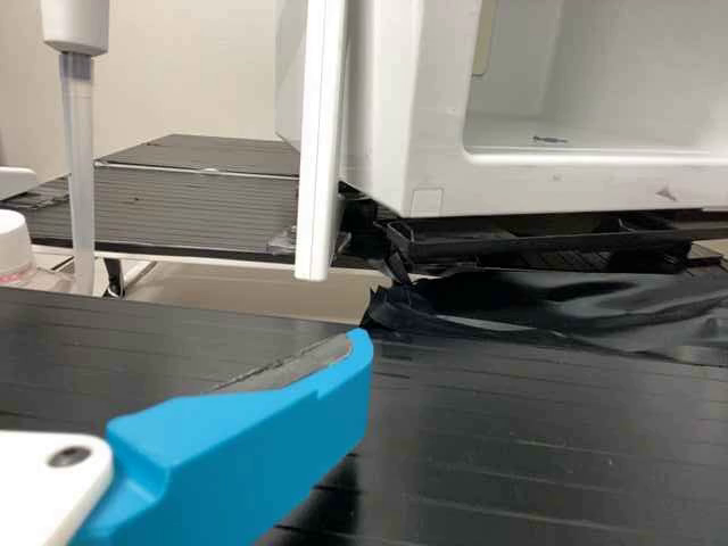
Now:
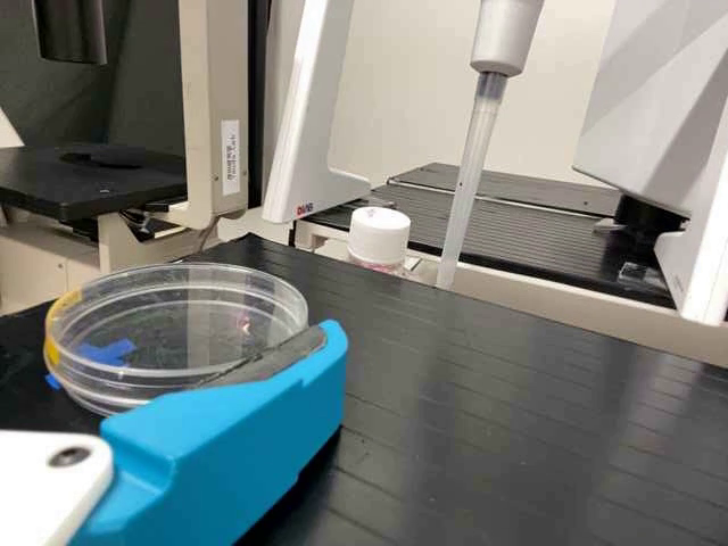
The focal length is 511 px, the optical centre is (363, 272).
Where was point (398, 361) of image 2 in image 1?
out of view
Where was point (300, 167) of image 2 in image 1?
out of view
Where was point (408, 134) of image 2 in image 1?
[149, 105]
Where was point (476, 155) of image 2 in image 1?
[80, 142]
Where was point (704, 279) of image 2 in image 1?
[305, 242]
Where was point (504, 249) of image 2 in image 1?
[178, 231]
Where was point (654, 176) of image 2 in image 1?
hidden
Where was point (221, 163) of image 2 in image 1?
out of view
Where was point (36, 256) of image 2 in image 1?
out of view
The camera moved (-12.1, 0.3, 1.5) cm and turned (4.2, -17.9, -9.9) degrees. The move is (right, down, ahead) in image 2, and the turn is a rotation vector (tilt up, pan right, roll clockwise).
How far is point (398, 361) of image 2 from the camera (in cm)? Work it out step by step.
In image 1: out of view, so can't triangulate
Depth by eye: about 21.4 cm
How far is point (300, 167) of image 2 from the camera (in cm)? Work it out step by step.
In image 1: out of view, so can't triangulate
Depth by eye: about 38.5 cm
